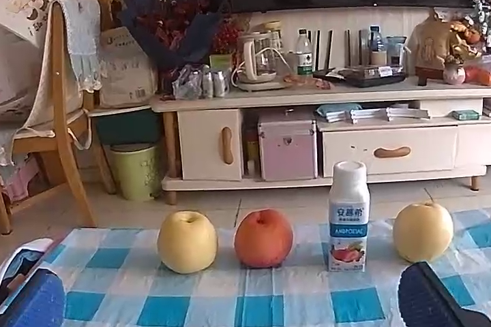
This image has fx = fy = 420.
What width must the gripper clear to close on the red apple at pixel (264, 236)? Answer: Close to 7.4 cm.
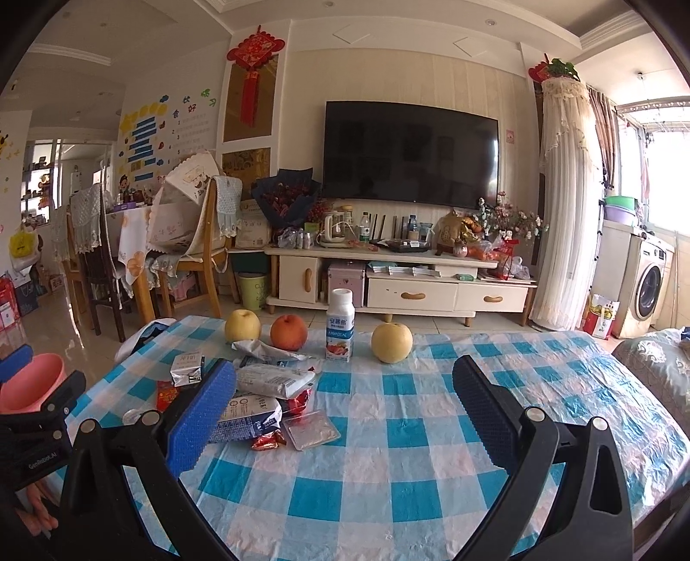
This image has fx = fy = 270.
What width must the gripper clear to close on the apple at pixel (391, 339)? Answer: Close to 7.9 cm.
